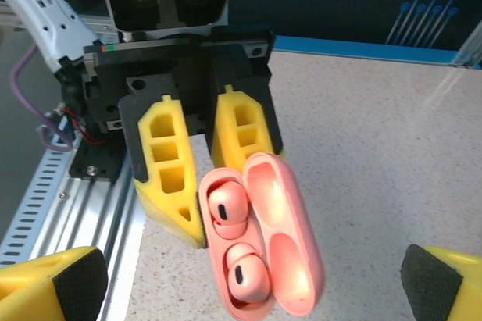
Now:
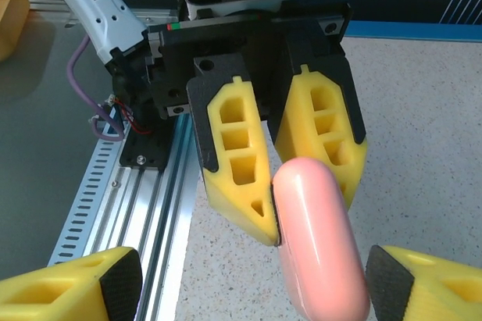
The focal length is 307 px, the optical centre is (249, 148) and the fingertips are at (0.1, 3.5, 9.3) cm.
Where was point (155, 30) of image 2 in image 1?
[90, 51]
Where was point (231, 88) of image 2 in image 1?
[161, 106]
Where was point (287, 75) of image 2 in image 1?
[214, 94]
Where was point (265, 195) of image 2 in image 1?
[192, 202]
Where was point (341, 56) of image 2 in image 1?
[264, 77]
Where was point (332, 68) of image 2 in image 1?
[253, 88]
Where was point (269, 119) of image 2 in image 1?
[206, 132]
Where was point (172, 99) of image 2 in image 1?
[110, 114]
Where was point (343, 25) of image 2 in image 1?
[268, 49]
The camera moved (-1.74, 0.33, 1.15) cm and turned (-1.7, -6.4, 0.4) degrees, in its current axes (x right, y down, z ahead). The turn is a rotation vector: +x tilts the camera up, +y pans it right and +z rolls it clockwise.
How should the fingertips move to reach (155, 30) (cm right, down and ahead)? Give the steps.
In image 1: (90, 51)
Lens distortion: small, but the parallax is too slight for a reliable depth
Depth ≈ 12.9 cm
Right of the camera = (x − centre x) × depth / focal length = (155 − 249) × 12.9 / 307 = -3.9 cm
Down from the camera = (y − centre y) × depth / focal length = (30 − 148) × 12.9 / 307 = -5.0 cm
Offset = (right, down, depth) − fingertips = (-3.9, -5.0, 12.9) − (0.1, 3.5, 9.3) = (-4.0, -8.5, 3.6) cm
If I closed now, would that point be between the fingertips? no
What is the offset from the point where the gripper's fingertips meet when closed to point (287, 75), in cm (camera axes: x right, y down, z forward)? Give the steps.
In image 1: (214, 94)
Lens distortion: small
Without the rotation = (214, 94) rotated by (1.7, 6.4, -0.4) degrees = (248, 85)
Shift in x = 248 − 287 = -39 px
Pixels from centre = 248 − 249 = -1 px
Depth = (focal length × move right − pixels from centre × move ahead) / shift = (307 × (-1.74) − (-1) × 1.15) / (-39) = (-534.18 − (-1.15)) / (-39) = -533.03 / (-39) = 13.7 cm
Right of the camera = (x − centre x) × depth / focal length = (287 − 249) × 13.7 / 307 = 1.7 cm
Down from the camera = (y − centre y) × depth / focal length = (75 − 148) × 13.7 / 307 = -3.3 cm
Offset = (right, down, depth) − fingertips = (1.7, -3.3, 13.7) − (0.1, 3.5, 9.3) = (1.6, -6.8, 4.4) cm
If I closed now, would that point be between the fingertips? no
